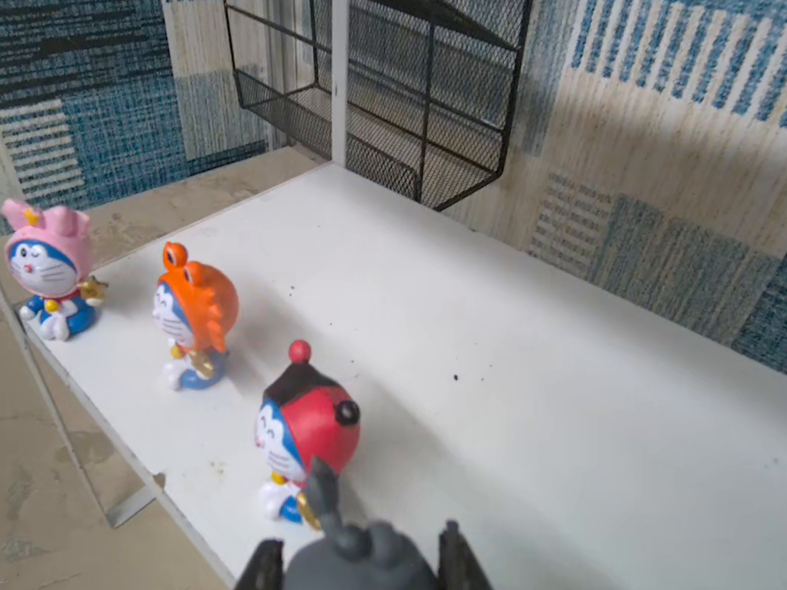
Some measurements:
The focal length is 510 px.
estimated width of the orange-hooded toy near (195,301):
0.026 meters
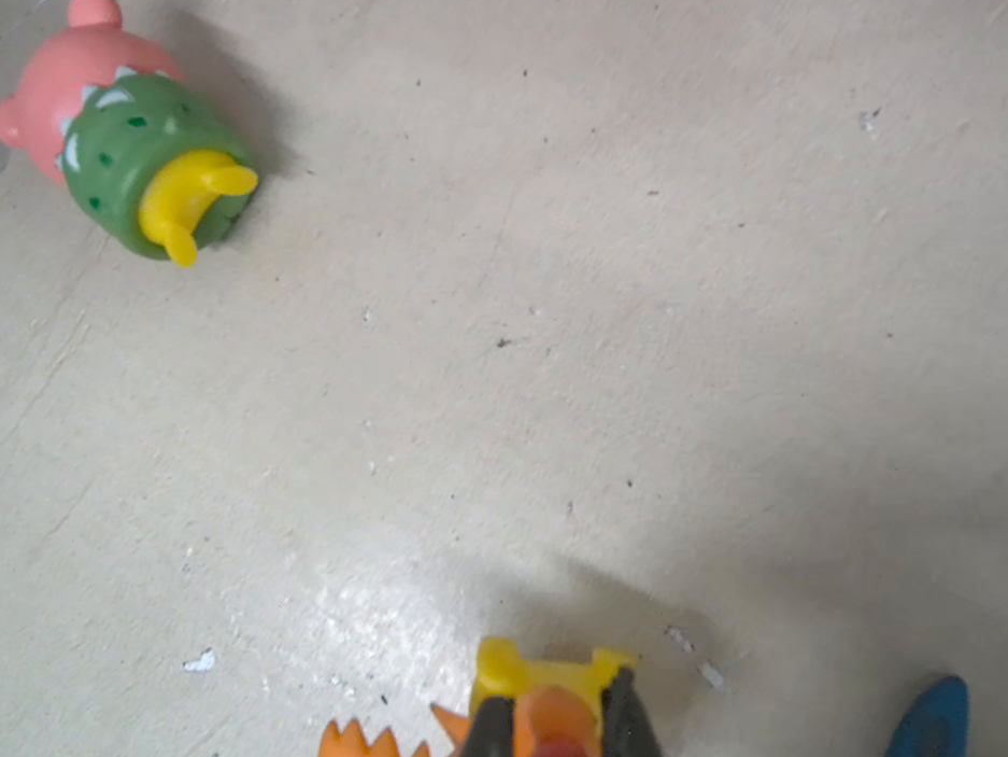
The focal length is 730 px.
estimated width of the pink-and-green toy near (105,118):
0.038 meters
